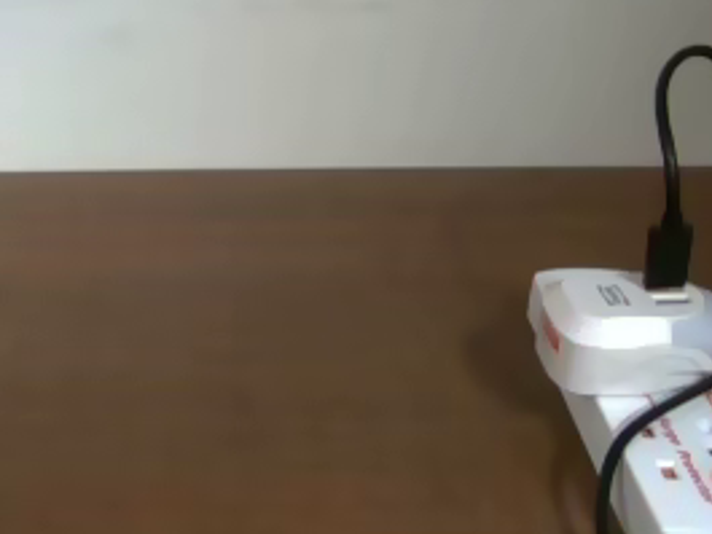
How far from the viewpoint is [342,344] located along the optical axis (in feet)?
1.446

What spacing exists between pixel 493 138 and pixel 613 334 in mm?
295

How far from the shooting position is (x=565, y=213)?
586mm

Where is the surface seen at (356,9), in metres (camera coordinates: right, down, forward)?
(-0.002, -0.168, 0.579)

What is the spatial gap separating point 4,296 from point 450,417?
24.6 centimetres

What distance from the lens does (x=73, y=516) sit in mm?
324

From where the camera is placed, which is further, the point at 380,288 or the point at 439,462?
the point at 380,288

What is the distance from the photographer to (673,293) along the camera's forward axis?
378 mm

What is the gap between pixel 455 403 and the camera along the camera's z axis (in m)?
0.406

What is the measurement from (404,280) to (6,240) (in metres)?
0.243

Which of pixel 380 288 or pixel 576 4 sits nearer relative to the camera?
pixel 380 288

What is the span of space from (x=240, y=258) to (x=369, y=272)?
0.245ft

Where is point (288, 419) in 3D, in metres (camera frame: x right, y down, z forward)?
(-0.030, 0.068, 0.386)

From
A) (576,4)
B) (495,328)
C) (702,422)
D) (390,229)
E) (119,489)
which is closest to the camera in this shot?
(119,489)

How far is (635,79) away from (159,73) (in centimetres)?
31.8

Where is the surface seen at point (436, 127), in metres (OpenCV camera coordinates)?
(0.053, -0.097, 0.625)

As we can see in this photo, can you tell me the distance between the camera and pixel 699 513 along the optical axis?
32.0 cm

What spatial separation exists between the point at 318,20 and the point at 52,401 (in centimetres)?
31.9

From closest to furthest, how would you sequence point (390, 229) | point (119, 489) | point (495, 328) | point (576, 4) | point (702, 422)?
1. point (119, 489)
2. point (702, 422)
3. point (495, 328)
4. point (390, 229)
5. point (576, 4)

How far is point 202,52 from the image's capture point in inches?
22.81

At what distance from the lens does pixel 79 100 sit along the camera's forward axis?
1.918ft

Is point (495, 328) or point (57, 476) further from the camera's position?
point (495, 328)

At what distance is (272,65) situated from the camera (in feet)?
1.938
